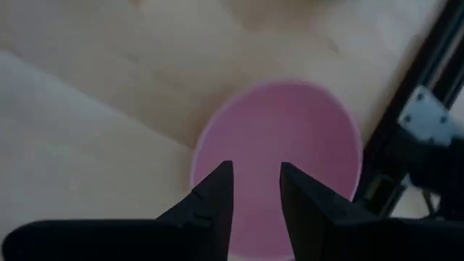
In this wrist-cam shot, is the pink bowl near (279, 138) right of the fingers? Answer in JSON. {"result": true}
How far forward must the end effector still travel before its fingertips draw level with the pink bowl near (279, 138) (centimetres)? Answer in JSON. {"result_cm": 13.0}
